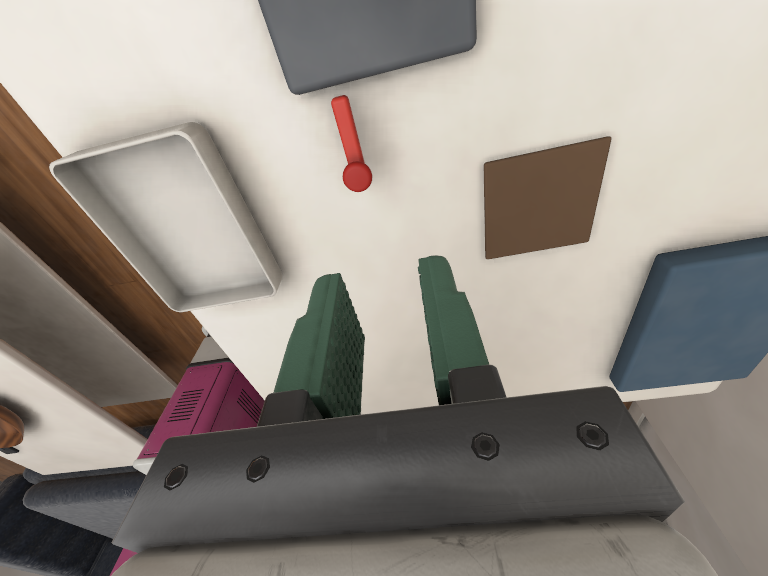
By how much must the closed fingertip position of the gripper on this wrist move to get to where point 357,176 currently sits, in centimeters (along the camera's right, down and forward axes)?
(-2.1, -8.7, 10.3)

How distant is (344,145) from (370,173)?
0.088 feet

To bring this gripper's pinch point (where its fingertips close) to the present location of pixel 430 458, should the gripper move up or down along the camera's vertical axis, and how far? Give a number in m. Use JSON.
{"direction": "down", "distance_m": 0.025}

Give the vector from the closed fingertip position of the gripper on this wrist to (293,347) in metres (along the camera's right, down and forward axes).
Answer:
(-0.029, 0.012, -0.036)

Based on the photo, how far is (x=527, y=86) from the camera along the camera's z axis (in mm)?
237

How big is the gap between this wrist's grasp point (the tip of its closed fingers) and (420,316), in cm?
26.2

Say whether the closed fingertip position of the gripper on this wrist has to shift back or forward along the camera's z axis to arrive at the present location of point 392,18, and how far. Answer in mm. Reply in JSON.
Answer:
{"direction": "forward", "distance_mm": 67}

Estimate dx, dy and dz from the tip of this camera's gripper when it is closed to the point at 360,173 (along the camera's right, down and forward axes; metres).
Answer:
(-0.019, -0.088, 0.102)

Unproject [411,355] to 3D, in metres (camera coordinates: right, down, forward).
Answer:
(0.037, 0.091, 0.435)

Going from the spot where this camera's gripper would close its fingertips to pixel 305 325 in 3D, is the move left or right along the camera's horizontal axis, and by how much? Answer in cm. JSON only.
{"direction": "left", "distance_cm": 2.7}

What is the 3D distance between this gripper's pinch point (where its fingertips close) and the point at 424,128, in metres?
0.183

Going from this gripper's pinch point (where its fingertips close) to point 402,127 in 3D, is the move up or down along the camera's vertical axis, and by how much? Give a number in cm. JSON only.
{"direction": "up", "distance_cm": 13.2}

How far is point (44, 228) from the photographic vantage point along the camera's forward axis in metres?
1.163

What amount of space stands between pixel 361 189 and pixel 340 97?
0.060 meters

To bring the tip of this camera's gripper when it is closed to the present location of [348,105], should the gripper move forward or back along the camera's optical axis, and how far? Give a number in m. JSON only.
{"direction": "forward", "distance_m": 0.086}

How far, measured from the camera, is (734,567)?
1.417 metres

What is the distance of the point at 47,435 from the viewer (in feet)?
3.898

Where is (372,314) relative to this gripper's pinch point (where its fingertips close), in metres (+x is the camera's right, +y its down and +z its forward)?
(-0.016, 0.026, 0.254)

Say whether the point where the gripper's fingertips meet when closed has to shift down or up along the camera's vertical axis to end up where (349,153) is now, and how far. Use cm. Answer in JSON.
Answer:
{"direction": "up", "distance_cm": 10.4}
